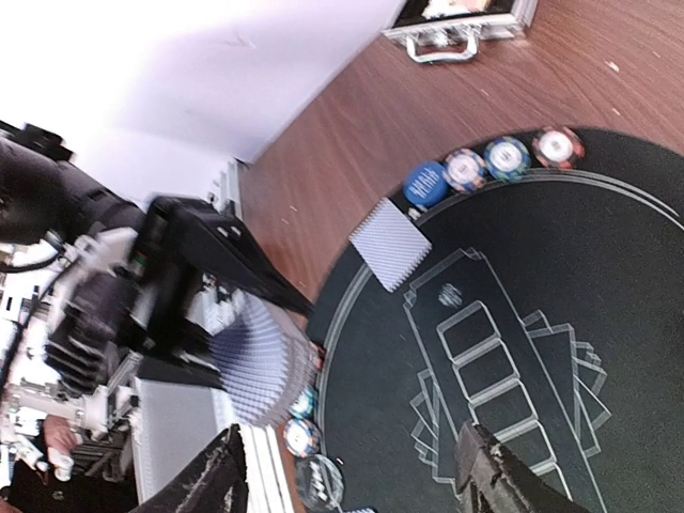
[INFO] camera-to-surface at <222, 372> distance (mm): 194
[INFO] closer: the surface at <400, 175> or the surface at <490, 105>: surface at <490, 105>
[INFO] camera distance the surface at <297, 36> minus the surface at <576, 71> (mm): 282
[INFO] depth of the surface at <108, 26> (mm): 431
